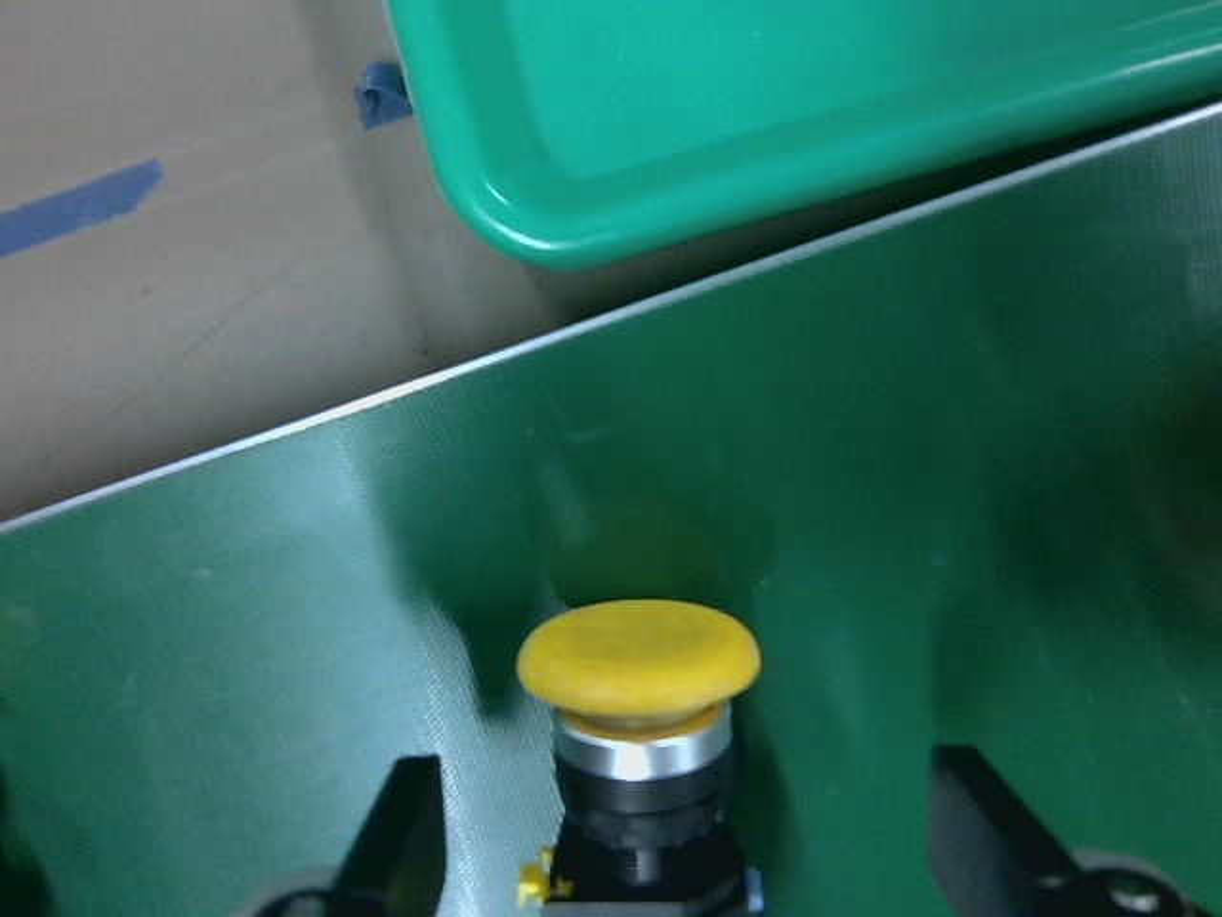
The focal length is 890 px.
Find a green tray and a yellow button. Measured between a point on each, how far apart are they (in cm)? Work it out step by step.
Green tray: at (613, 128), depth ≈ 21.1 cm
Yellow button: at (638, 663), depth ≈ 13.8 cm
Difference across the image ≈ 11.0 cm
Depth difference = 21.1 - 13.8 = 7.3 cm
Straight-line distance = √(difference across the image² + depth difference²) = √(11.0² + 7.3²) = 13.2 cm
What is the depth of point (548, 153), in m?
0.211
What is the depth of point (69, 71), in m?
0.212
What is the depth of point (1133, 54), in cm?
19.1
